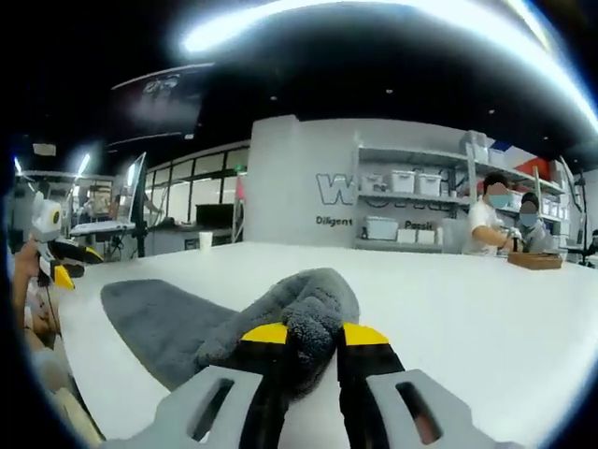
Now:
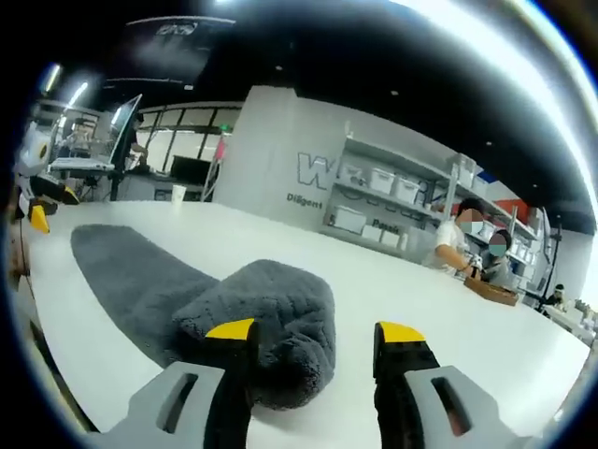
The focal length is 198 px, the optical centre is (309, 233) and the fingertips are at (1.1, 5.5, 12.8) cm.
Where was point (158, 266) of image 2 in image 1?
[190, 310]
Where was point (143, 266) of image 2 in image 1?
[175, 312]
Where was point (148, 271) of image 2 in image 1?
[179, 317]
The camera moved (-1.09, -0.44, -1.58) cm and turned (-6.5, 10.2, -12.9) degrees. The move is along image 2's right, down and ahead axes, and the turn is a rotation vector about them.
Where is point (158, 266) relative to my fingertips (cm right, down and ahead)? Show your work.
In image 1: (190, 310)
Lens distortion: too large to triangulate
Depth ≈ 23.1 cm
Right of the camera ≈ -22.7 cm
Down from the camera ≈ 4.9 cm
Offset = (right, down, depth) − fingertips = (-22.7, 4.9, 23.1) − (1.1, 5.5, 12.8) = (-23.8, -0.6, 10.3) cm
Would closing now pinch that exact spot? no
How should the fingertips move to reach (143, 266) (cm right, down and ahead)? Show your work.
In image 1: (175, 312)
Lens distortion: too large to triangulate
Depth ≈ 20.9 cm
Right of the camera ≈ -24.1 cm
Down from the camera ≈ 4.7 cm
Offset = (right, down, depth) − fingertips = (-24.1, 4.7, 20.9) − (1.1, 5.5, 12.8) = (-25.2, -0.8, 8.1) cm
Would closing now pinch that exact spot? no
